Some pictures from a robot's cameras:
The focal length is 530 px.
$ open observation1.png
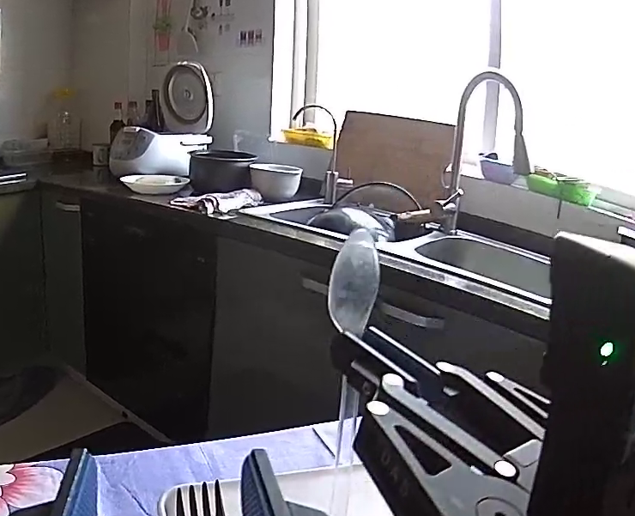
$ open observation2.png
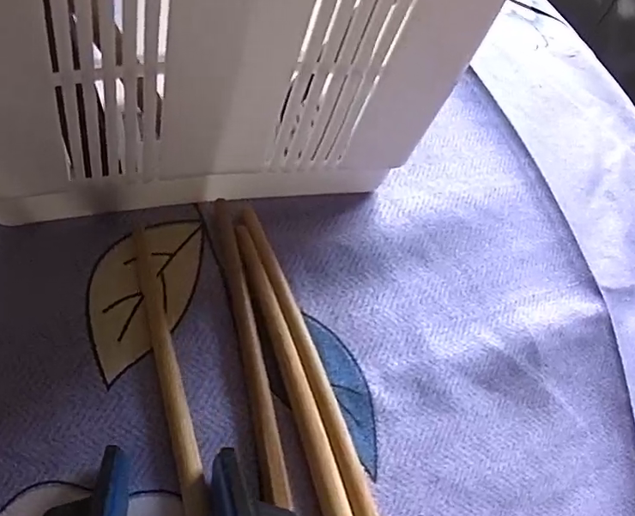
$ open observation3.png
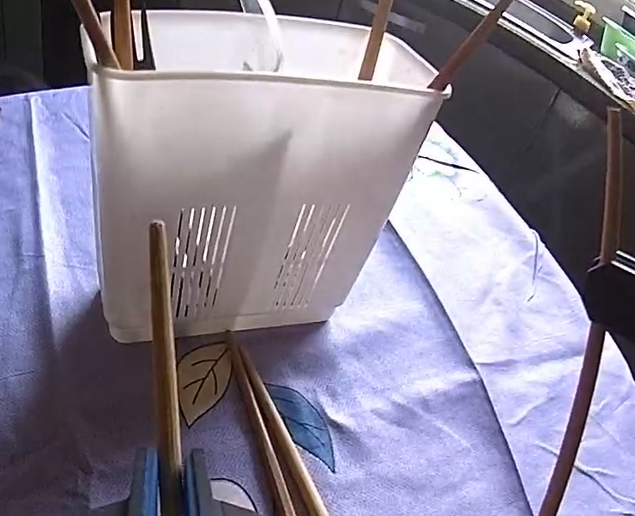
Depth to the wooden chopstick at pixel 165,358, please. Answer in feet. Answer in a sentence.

Its depth is about 0.4 feet.

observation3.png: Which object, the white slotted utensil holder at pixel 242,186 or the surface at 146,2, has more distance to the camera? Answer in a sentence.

The surface at 146,2 is the more distant one.

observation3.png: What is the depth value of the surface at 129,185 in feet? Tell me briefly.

Maybe 0.6 feet.

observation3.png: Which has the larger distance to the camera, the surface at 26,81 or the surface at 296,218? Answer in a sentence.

The surface at 26,81 is the more distant one.

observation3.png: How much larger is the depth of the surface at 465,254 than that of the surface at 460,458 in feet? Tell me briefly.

0.4 feet, approximately.

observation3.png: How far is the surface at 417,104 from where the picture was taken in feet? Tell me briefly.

0.7 feet from the camera.

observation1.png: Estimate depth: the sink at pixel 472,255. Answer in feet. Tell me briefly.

Maybe 4.2 feet.

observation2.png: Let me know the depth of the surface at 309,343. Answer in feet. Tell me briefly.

Looks like 0.5 feet.

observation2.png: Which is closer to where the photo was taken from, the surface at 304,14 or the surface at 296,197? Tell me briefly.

Closer: the surface at 304,14

